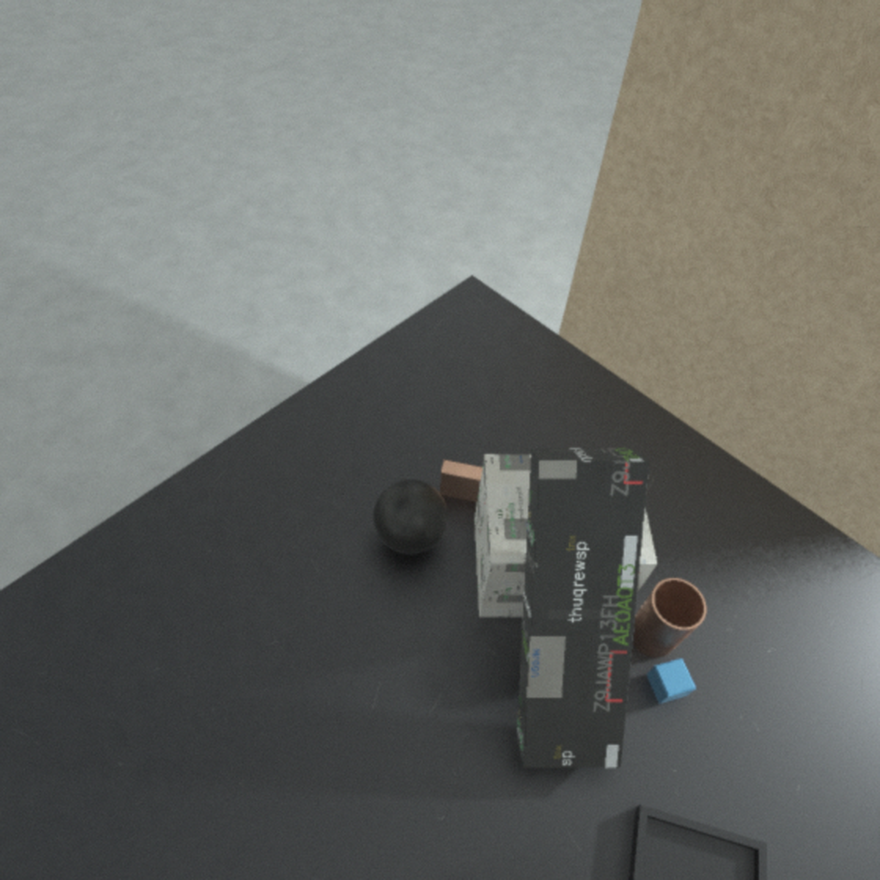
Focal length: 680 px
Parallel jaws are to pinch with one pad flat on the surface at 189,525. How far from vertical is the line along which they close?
0°.
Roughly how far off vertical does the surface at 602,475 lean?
41°.
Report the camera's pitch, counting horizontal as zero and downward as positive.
55°.
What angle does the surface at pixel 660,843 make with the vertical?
90°.
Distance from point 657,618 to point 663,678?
5.6 cm.
